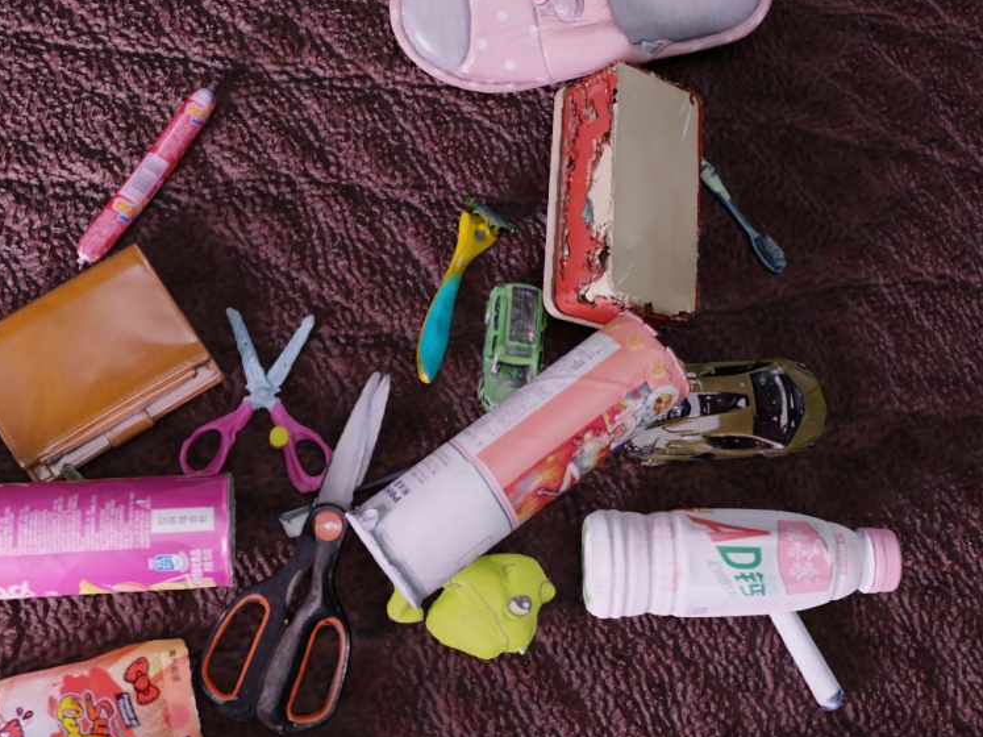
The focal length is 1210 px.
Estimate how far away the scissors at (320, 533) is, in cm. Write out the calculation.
Edges: (380, 372), (263, 723)
Real size parallel to the image plane: about 22.7 cm
Size in pixels = sqrt((380 - 263)^2 + (723 - 372)^2) = 370 px
Depth = focal length * real size / size in pixels = 1210 * 22.7 / 370 = 74.2 cm
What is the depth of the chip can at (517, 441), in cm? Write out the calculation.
Edges: (377, 564), (668, 351)
Real size parallel to the image plane: about 22.0 cm
Size in pixels = sqrt((668 - 377)^2 + (564 - 351)^2) = 361 px
Depth = focal length * real size / size in pixels = 1210 * 22.0 / 361 = 73.7 cm
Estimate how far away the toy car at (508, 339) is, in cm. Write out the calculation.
Edges: (503, 283), (491, 408)
Real size parallel to the image plane: about 8.4 cm
Size in pixels = sqrt((503 - 491)^2 + (408 - 283)^2) = 126 px
Depth = focal length * real size / size in pixels = 1210 * 8.4 / 126 = 80.7 cm
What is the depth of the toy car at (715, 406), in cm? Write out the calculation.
Edges: (629, 442), (824, 428)
Real size parallel to the image plane: about 13.2 cm
Size in pixels = sqrt((824 - 629)^2 + (442 - 428)^2) = 196 px
Depth = focal length * real size / size in pixels = 1210 * 13.2 / 196 = 81.5 cm
